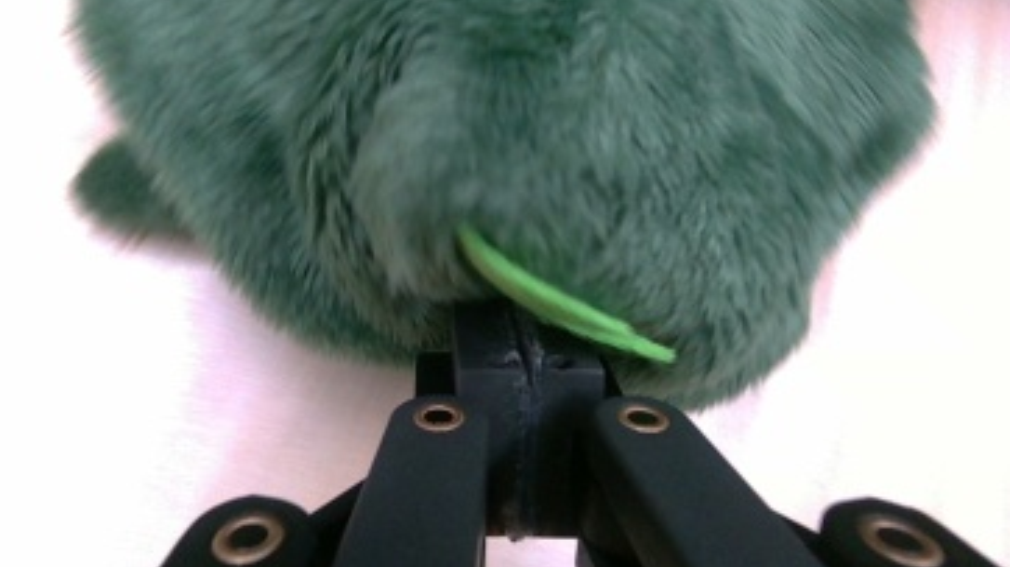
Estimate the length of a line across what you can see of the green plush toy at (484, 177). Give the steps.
Real size ≈ 15.4 cm
Edges: (79, 177), (885, 177)
Apparent size = 885 - 79 = 806 px
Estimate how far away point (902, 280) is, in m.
0.155
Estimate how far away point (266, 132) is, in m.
0.093
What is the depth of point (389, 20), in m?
0.085
